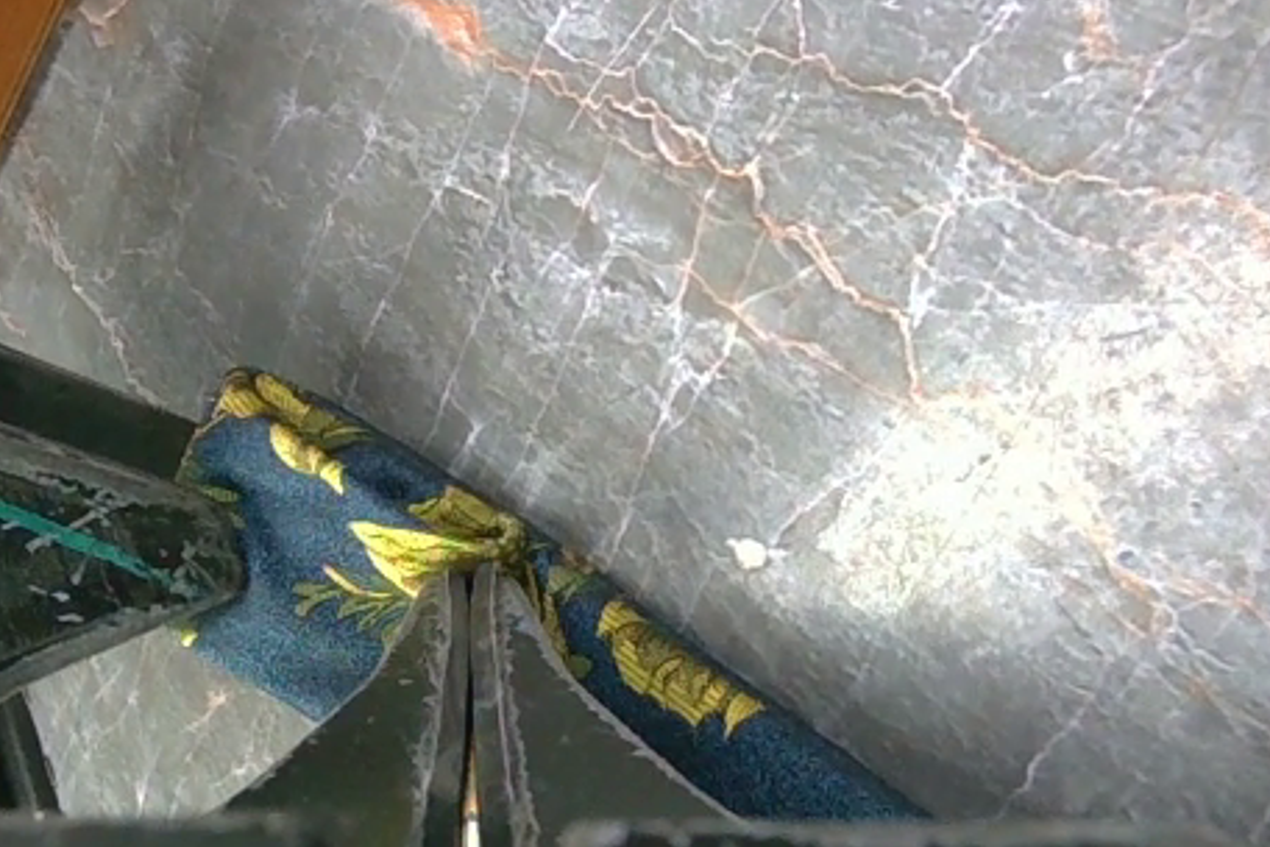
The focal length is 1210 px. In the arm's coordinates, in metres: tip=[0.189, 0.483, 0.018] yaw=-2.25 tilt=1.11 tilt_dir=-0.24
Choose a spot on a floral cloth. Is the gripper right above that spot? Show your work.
Floral cloth: pixel (357, 519)
Going straight down, the gripper lands at: (533, 598)
Gap right in the image: about -0.012 m
Gap up in the image: about 0.010 m
Image right, in the arm's axes = (cos(yaw), sin(yaw)) = (cos(-2.25), sin(-2.25)) = (-0.628, -0.778)
Image up, in the arm's axes = (-sin(yaw), cos(yaw)) = (0.778, -0.628)
Move = gap right * image right + gap up * image up = -0.012 * (-0.628, -0.778) + 0.010 * (0.778, -0.628) = (0.015, 0.003) m
New position = tip + move = (0.189, 0.483) + (0.015, 0.003) = (0.204, 0.486) m
Distance to move = sqrt(0.015^2 + 0.003^2) = 0.015 m
Lined up (within 0.02 m)? 0.015 < 0.02, so yes
